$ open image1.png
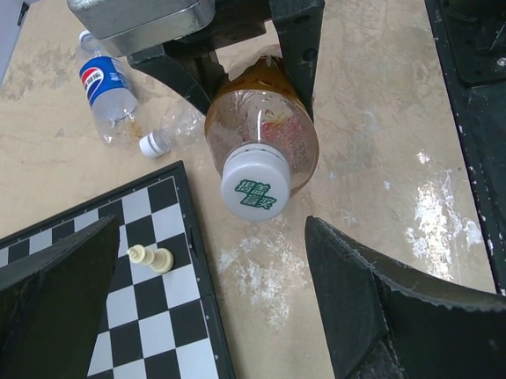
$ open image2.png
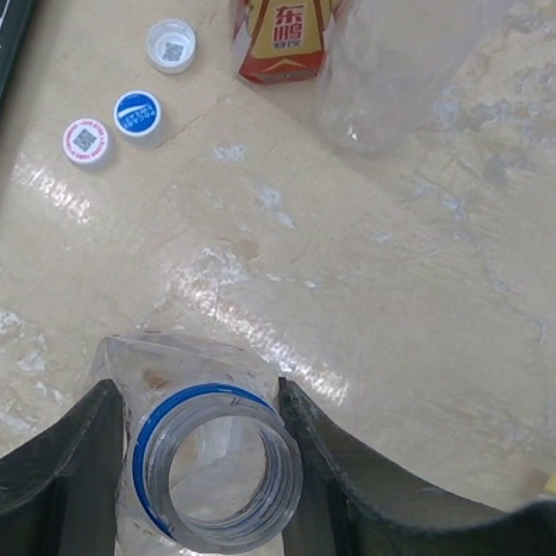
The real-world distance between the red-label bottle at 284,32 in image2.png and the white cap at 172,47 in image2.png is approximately 8.8 cm.
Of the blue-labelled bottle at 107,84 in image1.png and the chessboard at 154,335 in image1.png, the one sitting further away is the blue-labelled bottle.
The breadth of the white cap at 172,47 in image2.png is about 3.2 cm.
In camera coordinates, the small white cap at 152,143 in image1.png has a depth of 42.1 cm.
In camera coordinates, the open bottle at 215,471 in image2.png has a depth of 12.4 cm.
